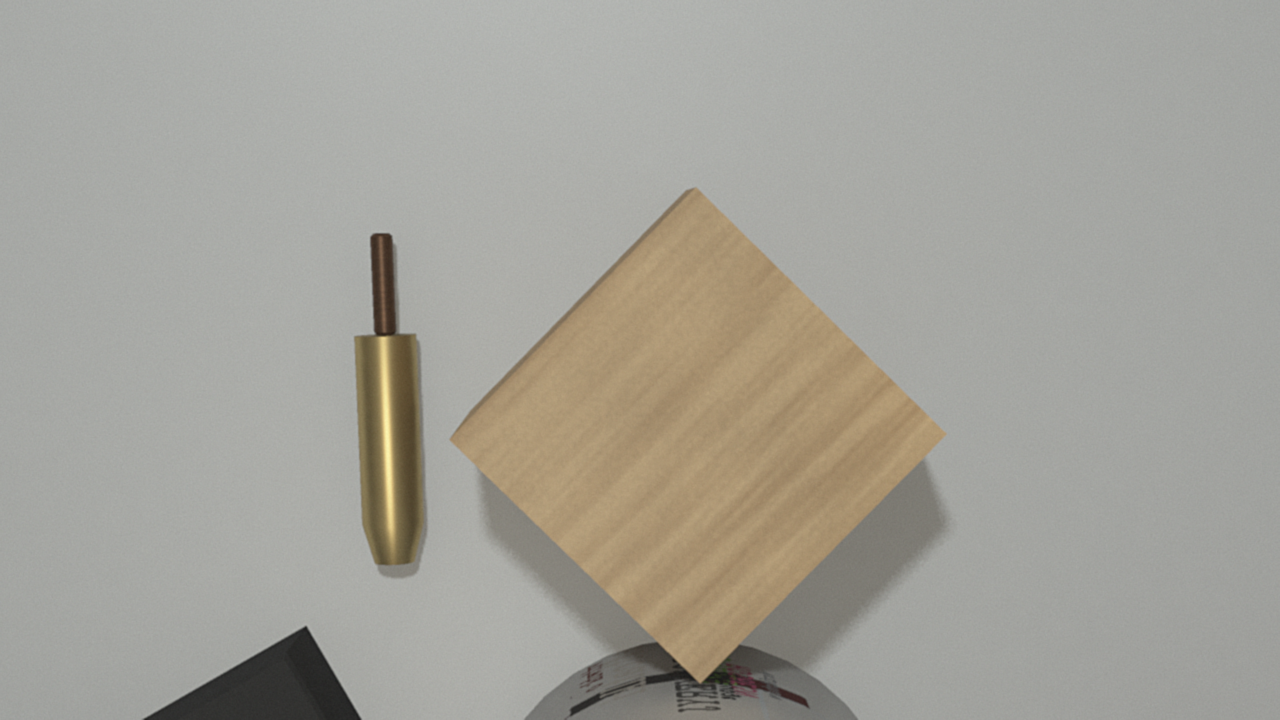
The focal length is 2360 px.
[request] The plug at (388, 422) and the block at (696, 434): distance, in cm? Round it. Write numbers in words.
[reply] seven centimetres
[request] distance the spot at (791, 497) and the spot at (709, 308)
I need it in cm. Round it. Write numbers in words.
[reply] three centimetres
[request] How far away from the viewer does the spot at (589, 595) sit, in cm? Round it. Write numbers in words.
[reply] forty-two centimetres
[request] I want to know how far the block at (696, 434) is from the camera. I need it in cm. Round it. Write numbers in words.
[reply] thirty-seven centimetres
